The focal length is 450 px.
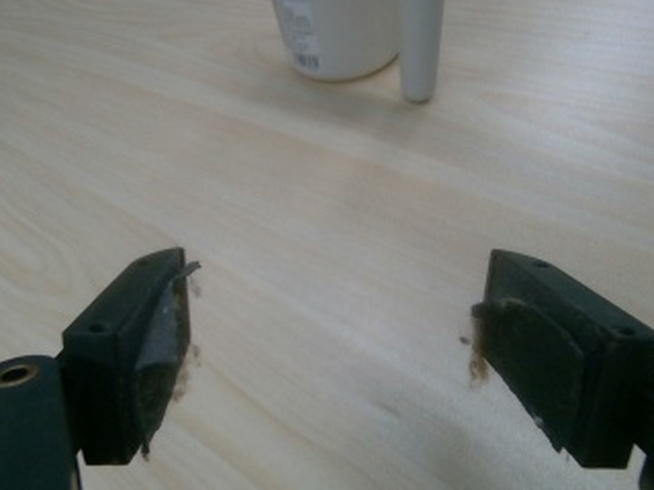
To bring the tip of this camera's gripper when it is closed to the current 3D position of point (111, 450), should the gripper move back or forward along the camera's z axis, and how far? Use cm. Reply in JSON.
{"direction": "back", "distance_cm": 4.6}

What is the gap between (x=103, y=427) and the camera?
6.6 centimetres

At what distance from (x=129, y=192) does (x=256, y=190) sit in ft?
0.235

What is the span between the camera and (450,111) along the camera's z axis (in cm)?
22.4

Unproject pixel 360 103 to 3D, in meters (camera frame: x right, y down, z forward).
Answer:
(0.017, -0.076, 0.239)

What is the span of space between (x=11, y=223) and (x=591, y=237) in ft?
0.905

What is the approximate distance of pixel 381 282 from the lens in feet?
0.569

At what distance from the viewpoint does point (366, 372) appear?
154 millimetres

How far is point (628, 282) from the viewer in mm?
160

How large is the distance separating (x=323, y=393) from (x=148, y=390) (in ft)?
0.292

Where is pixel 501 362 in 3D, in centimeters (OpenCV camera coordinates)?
(3.5, 2.4, 9.2)

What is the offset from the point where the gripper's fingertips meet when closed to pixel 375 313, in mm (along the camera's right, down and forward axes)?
(17, 19, 53)

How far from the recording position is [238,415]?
15.1 centimetres

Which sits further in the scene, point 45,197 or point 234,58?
point 234,58

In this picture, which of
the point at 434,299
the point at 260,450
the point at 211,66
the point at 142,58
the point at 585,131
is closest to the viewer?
the point at 260,450

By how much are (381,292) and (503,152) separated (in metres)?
0.089

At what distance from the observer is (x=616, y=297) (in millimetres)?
157

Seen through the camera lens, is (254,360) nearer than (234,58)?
Yes

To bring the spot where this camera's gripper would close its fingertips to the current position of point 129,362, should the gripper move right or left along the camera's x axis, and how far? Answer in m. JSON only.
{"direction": "left", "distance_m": 0.030}

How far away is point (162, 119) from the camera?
26.1cm

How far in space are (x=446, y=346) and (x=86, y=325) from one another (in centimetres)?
12.1

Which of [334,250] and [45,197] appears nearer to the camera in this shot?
[334,250]

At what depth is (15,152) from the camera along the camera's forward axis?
0.882ft

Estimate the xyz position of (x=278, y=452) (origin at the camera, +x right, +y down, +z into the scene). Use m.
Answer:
(-0.016, 0.067, 0.142)

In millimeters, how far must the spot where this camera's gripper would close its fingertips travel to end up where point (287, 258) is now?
76

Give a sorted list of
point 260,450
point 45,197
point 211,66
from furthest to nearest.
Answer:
point 211,66 > point 45,197 > point 260,450
